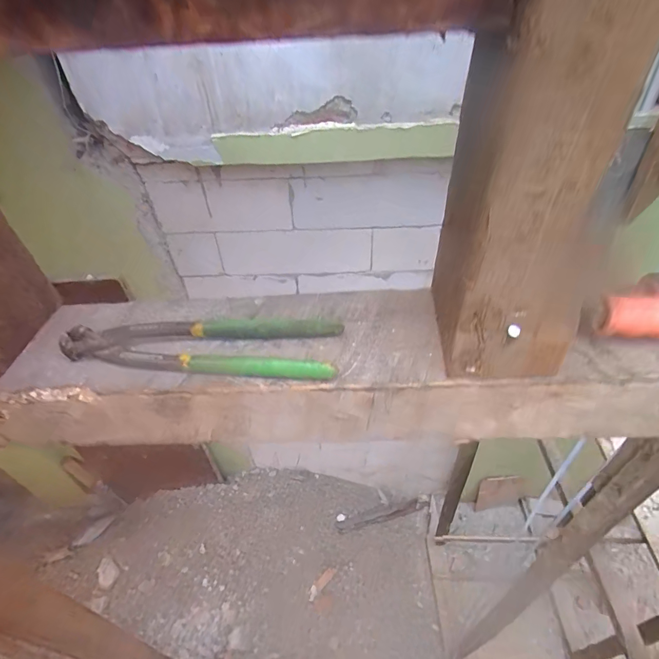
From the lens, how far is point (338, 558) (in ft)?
7.60

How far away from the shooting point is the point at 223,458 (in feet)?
8.39

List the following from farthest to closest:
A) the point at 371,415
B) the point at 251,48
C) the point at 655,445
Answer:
1. the point at 251,48
2. the point at 655,445
3. the point at 371,415

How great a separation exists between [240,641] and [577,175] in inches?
102.35

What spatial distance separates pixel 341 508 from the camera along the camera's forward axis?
97.96 inches

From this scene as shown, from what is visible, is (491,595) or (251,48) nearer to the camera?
(251,48)

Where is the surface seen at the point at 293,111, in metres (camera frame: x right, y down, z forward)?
(-0.098, -0.603, 1.094)

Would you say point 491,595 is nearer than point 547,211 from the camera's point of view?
No

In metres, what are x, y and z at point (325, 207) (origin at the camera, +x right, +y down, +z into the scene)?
(-0.015, -0.423, 1.370)

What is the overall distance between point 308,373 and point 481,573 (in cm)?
272.8

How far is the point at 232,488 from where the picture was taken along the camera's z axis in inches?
96.48

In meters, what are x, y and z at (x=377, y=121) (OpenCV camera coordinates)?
(0.135, -0.586, 1.117)

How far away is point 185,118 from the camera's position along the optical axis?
113.2 cm

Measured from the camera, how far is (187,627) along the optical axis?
211.6 centimetres

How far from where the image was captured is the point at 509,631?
2188 mm

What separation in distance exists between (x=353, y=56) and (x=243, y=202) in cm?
57.6

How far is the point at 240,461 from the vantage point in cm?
251.9

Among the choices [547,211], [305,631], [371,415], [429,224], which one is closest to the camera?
[547,211]

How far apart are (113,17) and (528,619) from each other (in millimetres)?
2951

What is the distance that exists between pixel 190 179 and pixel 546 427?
131.6 cm

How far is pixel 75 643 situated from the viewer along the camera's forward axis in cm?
114.1

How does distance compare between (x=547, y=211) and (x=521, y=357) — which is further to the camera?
(x=521, y=357)

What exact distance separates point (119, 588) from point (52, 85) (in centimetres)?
236.9
